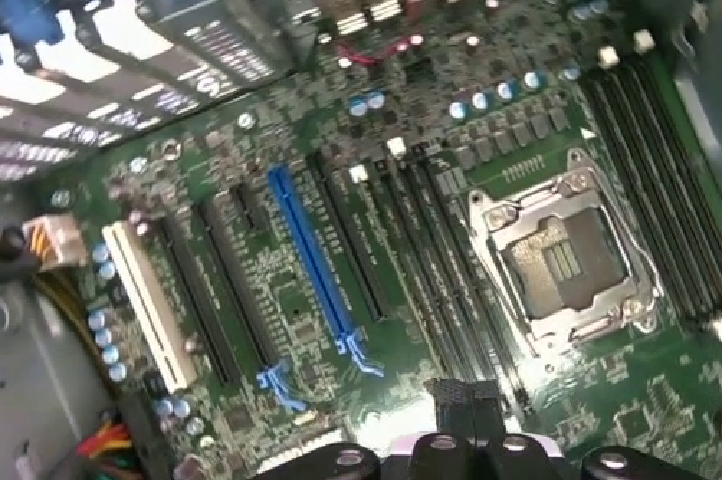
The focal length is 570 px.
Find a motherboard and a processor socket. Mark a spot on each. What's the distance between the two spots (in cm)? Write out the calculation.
Motherboard: pixel (479, 200), depth ≈ 29.2 cm
Processor socket: pixel (560, 250), depth ≈ 29.0 cm
Gap in the image plane ≈ 4.9 cm
Depth gap = 29.2 - 29.0 = 0.2 cm
Distance = sqrt(gap in the image plane^2 + depth gap^2) = sqrt(4.9^2 + 0.2^2) = 4.9 cm
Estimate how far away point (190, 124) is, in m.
0.288
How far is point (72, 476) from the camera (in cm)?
22.4
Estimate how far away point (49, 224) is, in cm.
26.1
